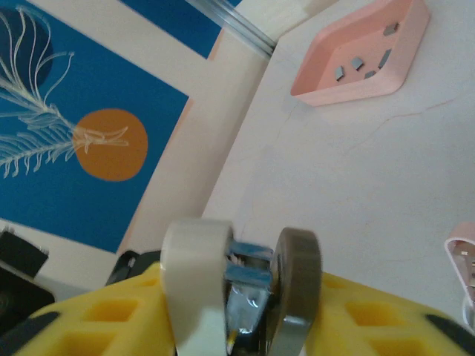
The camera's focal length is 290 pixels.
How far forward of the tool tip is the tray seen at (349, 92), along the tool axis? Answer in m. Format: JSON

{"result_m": 0.324}

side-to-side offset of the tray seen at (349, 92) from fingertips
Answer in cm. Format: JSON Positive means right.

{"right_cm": 14.4}

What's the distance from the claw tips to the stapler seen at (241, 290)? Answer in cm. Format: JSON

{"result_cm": 1.8}

